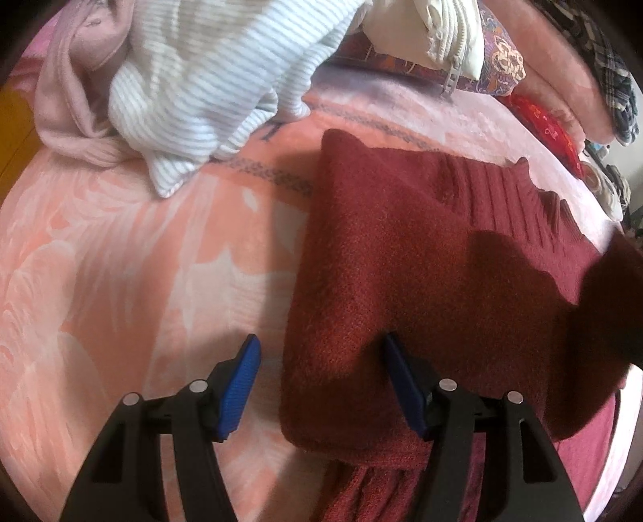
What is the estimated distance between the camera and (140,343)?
10.9 centimetres

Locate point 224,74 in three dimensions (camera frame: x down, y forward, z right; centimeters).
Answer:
(-10.3, 9.0, -5.0)

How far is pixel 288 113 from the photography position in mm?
169

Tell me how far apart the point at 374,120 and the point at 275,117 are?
9.1 centimetres

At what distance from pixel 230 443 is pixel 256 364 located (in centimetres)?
4.7

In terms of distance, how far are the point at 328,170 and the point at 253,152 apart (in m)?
0.075

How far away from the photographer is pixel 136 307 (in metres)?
0.116

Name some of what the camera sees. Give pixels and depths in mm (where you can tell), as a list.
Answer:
- cream zipped garment (442, 28)
- white striped garment (209, 80): 90 mm
- dark red knit sweater (422, 261): 124 mm
- patterned pillow (502, 60)
- pink blanket (140, 261): 127 mm
- red cloth (551, 128)

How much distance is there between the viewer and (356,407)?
0.097 meters

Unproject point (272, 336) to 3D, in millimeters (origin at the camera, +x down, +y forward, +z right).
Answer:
(33, 121, -25)

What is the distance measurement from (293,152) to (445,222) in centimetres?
11.9

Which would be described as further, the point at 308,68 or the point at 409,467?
the point at 308,68

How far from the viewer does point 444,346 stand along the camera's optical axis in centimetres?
11.1

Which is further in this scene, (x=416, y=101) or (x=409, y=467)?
(x=416, y=101)

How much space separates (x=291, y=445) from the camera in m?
0.099

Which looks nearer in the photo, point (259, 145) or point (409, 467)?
point (409, 467)

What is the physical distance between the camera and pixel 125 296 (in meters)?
0.117

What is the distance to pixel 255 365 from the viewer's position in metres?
0.106
